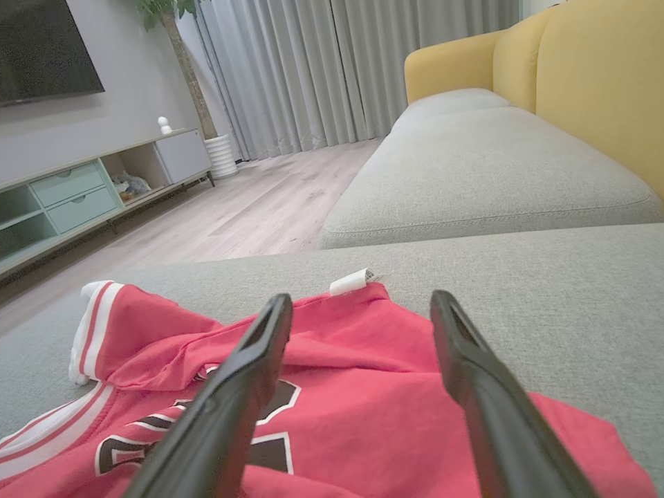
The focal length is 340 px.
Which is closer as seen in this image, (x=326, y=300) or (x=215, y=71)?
(x=326, y=300)

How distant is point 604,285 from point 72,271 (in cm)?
233.0

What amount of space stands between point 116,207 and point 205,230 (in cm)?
77.3

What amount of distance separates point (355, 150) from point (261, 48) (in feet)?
4.707

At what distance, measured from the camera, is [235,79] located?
12.296 feet

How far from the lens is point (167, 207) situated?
2809 millimetres

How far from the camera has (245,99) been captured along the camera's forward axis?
12.492 feet

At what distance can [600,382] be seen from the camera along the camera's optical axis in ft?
0.559

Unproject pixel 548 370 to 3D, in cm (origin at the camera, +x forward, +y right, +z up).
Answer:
(18.5, 12.6, -7.1)

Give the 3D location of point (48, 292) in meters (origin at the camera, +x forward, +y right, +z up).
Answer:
(1.712, -1.377, -0.212)

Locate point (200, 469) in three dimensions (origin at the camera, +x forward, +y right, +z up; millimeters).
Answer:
(59, -24, -39)

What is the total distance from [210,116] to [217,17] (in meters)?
1.054

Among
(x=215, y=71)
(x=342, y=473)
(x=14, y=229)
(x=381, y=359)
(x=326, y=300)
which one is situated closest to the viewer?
(x=342, y=473)

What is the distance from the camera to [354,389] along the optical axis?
171 mm

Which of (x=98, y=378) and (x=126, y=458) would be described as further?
(x=98, y=378)

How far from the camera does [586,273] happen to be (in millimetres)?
260

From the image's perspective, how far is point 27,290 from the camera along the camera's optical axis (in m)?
1.810

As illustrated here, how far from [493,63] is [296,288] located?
253.4cm

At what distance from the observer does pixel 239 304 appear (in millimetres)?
348

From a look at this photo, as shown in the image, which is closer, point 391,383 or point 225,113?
point 391,383

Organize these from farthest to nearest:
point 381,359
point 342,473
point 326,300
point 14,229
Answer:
point 14,229
point 326,300
point 381,359
point 342,473

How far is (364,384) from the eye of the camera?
0.172 metres

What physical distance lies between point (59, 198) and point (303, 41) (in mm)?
2526
